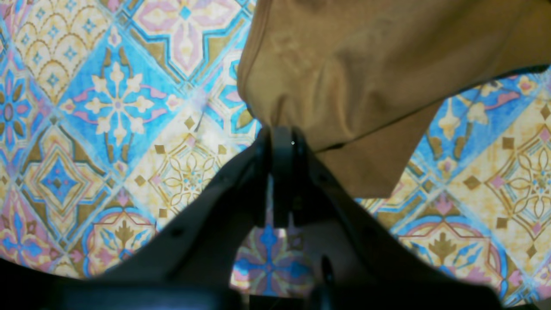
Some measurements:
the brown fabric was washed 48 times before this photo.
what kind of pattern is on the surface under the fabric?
It has a tile-like pattern of diamonds and triangles filled with floral designs.
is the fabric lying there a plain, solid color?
Yes, it's a plain color with no print on it.
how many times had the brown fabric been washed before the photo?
48 times
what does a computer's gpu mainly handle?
graphics processing
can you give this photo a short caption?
A dark gripper reaches toward a piece of brown fabric on a colorful surface.
Compute the depth of the table at (108,108) in camera coordinates.
19.4 centimetres
